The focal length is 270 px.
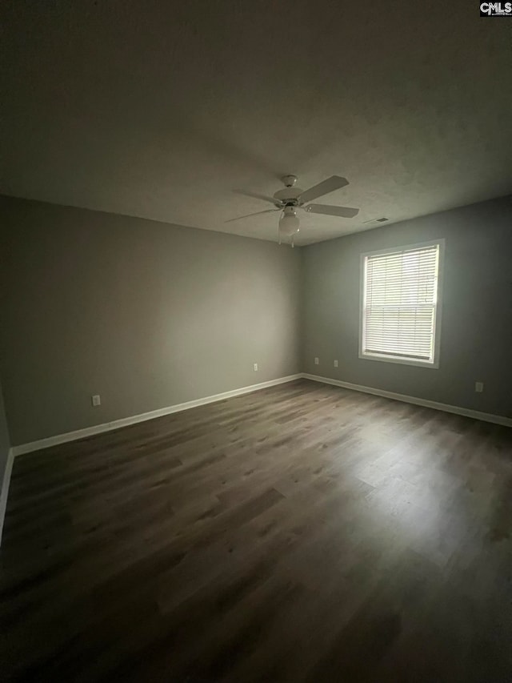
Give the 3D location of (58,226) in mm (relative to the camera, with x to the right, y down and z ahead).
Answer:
(-2086, -1205, 2832)

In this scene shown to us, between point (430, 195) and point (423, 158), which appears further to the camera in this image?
point (430, 195)

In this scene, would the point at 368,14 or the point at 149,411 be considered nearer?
the point at 368,14

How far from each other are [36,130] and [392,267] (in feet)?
13.7

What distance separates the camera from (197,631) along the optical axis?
119 cm

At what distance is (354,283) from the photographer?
4.50 m

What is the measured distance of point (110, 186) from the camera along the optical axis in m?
2.49

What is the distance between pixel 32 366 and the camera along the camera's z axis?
276cm

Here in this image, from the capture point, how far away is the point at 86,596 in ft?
4.42

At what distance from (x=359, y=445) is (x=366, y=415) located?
84 centimetres

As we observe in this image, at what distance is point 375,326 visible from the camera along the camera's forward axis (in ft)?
14.2

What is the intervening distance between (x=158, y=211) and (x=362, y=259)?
312cm

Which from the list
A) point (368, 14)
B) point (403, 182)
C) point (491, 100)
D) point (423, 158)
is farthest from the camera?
point (403, 182)

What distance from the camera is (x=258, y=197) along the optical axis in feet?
8.35

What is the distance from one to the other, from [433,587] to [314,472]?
1.03m

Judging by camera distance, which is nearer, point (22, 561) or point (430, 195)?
point (22, 561)

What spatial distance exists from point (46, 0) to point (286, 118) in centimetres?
117

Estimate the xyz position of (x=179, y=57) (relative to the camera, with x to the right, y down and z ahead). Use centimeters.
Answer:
(-35, -130, 123)

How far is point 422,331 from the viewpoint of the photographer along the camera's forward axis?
3.81 metres

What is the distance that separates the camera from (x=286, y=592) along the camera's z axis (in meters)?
1.35

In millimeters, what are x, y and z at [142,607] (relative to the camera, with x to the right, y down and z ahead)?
(-544, 1276, 1291)

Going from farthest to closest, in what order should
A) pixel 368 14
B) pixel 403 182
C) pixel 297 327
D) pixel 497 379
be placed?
pixel 297 327 > pixel 497 379 > pixel 403 182 > pixel 368 14

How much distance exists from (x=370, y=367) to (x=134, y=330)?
3596mm
